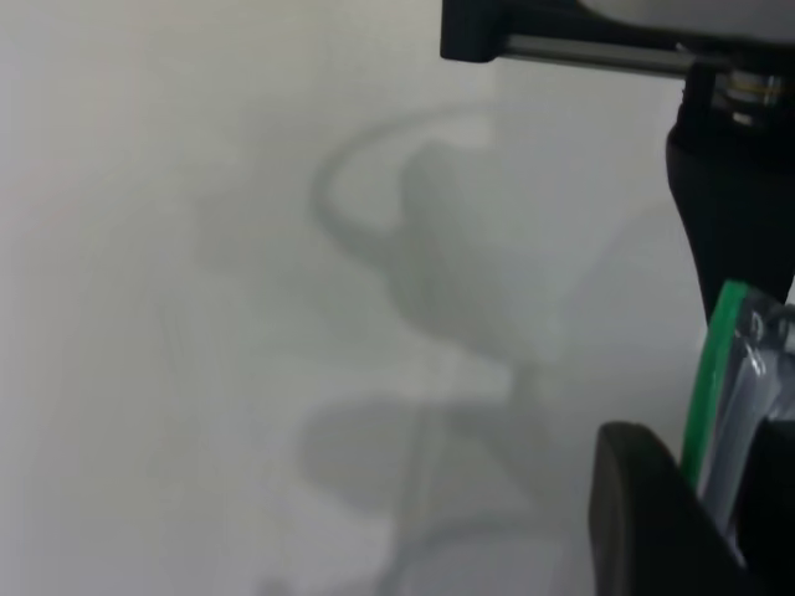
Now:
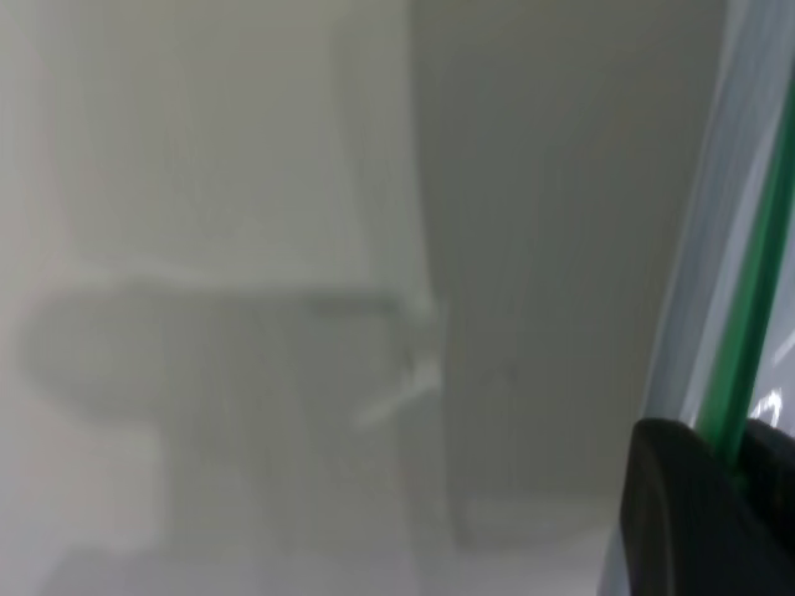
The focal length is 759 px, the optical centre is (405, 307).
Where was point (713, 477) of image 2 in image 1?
on the gripper
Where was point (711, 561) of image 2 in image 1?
on the gripper
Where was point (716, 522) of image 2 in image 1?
on the gripper
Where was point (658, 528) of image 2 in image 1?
on the gripper
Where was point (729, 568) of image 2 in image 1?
on the gripper
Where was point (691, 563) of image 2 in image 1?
on the gripper
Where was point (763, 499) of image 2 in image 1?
on the gripper
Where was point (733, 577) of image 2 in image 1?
on the gripper
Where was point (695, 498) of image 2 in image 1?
on the gripper
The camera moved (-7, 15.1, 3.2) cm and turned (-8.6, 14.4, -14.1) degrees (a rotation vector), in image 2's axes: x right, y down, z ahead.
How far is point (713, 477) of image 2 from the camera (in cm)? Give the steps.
Match in image 1: it moves with the camera, so can't triangulate
Estimated depth ≈ 10.7 cm
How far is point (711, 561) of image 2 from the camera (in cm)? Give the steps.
Match in image 1: it moves with the camera, so can't triangulate
Estimated depth ≈ 8.7 cm
